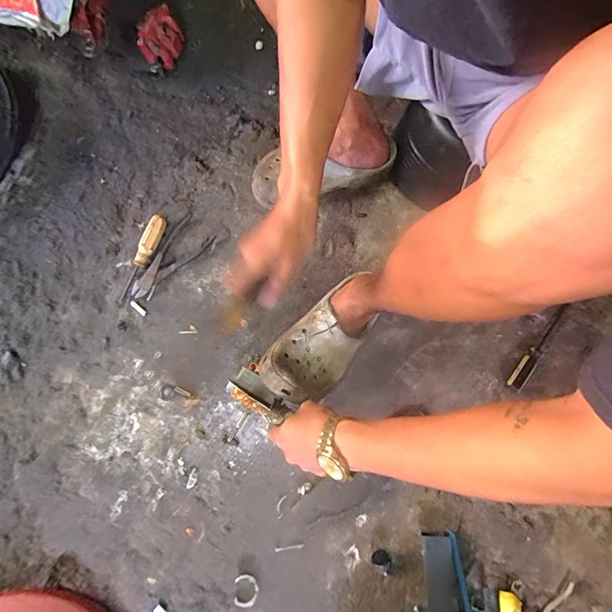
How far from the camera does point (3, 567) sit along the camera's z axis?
1.584 feet

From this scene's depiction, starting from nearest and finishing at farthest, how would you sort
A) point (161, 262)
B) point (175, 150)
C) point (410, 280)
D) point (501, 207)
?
point (501, 207), point (410, 280), point (161, 262), point (175, 150)

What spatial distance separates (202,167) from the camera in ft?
2.24

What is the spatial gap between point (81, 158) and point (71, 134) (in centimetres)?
5.6

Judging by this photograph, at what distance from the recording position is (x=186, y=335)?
0.60 meters

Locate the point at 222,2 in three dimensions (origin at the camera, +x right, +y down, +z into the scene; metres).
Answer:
(-0.178, -0.647, 0.760)

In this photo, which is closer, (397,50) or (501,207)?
(501,207)

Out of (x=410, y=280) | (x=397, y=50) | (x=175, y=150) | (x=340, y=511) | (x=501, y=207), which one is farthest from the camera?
(x=175, y=150)

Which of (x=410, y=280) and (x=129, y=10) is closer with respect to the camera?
(x=410, y=280)

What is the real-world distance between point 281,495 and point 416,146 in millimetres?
600

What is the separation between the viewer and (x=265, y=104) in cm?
73.2

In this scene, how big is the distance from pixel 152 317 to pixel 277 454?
30.9 centimetres

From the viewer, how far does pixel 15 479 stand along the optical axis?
20.37 inches

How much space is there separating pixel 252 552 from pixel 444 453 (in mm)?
371

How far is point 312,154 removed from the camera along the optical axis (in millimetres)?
386

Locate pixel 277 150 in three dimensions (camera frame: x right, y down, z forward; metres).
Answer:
(-0.053, -0.289, 0.662)

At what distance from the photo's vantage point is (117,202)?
2.207 ft

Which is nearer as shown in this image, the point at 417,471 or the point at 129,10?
the point at 417,471

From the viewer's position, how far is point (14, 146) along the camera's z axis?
0.68 meters

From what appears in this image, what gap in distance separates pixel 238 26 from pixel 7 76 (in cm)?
46.4

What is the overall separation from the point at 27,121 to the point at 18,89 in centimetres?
6.4

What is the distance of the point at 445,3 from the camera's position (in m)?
0.27

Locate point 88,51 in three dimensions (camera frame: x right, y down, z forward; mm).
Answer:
(-457, -535, 749)
